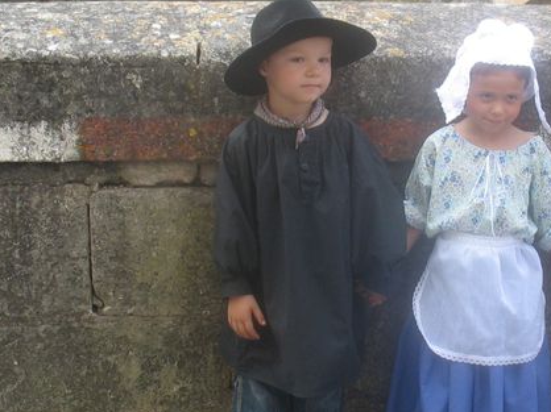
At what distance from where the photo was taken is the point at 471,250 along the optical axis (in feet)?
10.9

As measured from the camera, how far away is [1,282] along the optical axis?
3.44m

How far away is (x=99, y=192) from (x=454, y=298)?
0.99 meters

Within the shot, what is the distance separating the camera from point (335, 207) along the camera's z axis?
3.20 metres

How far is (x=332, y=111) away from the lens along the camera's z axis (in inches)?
132

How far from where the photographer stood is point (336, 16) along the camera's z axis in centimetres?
347

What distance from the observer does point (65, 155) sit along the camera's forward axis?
3.34 metres

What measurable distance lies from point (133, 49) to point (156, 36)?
0.09 meters

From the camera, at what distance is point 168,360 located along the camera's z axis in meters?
3.55

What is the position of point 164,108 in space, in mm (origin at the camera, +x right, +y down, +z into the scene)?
(-290, -255, 3323)

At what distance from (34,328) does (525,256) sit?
4.44ft

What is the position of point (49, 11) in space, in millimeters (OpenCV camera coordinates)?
(-620, -538, 3528)

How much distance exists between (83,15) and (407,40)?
886 mm

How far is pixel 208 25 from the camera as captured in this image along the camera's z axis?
3.43 meters

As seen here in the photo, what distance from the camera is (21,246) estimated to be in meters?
3.42

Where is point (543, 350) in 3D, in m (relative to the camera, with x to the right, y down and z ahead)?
(0.74, 0.40, 3.41)

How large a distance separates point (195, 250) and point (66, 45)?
0.65 m

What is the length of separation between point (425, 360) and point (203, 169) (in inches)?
31.2
